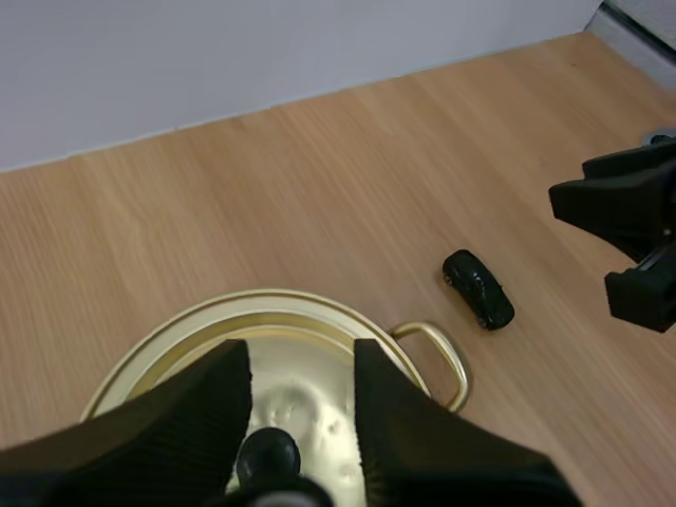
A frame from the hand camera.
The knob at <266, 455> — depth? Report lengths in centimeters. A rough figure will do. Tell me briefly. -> In camera coordinates, the knob at <266, 455> has a depth of 17 cm.
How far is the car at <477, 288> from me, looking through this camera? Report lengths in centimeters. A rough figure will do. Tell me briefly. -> Seen from the camera, the car at <477, 288> lies at a depth of 32 cm.
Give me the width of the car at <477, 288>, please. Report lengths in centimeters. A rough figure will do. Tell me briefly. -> Edge to edge, the car at <477, 288> spans 3 cm.
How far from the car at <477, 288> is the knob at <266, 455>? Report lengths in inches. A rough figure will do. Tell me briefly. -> The straight-line distance between the knob at <266, 455> and the car at <477, 288> is 8 in.
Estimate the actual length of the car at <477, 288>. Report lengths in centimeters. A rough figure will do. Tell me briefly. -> Judging from the image, the car at <477, 288> is about 7 cm long.
